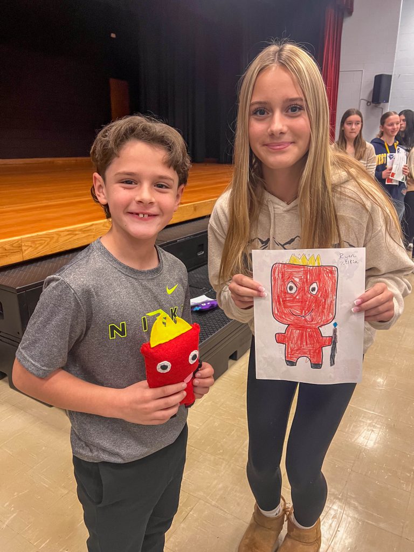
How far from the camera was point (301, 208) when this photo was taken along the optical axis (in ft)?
2.70

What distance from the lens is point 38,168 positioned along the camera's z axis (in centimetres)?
505

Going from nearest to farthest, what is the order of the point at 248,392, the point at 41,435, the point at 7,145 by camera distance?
the point at 248,392 < the point at 41,435 < the point at 7,145

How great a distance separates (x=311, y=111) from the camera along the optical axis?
2.53 ft

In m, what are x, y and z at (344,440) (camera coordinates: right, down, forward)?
(0.54, 0.65, 1.53)

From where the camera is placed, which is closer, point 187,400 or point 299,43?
point 187,400

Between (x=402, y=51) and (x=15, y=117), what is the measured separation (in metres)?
5.57

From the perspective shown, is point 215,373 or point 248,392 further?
point 215,373

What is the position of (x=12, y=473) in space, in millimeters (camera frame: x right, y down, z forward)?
(-662, 673, 1322)

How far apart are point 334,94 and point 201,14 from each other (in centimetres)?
236

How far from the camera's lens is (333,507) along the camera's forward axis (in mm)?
1243

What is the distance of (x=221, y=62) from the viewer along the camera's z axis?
640cm

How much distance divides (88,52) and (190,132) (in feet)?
6.32

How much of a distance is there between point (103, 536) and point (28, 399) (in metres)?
1.17

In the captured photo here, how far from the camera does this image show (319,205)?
0.80 m

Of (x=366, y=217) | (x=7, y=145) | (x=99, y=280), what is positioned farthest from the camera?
(x=7, y=145)

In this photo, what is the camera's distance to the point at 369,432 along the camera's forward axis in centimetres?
157

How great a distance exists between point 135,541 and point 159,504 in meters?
0.10

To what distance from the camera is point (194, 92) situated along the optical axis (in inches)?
252

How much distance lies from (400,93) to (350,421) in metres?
5.81

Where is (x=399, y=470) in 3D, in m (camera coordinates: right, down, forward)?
(0.69, 0.69, 1.38)

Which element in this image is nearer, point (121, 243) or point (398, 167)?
point (121, 243)

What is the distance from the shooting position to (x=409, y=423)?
163cm
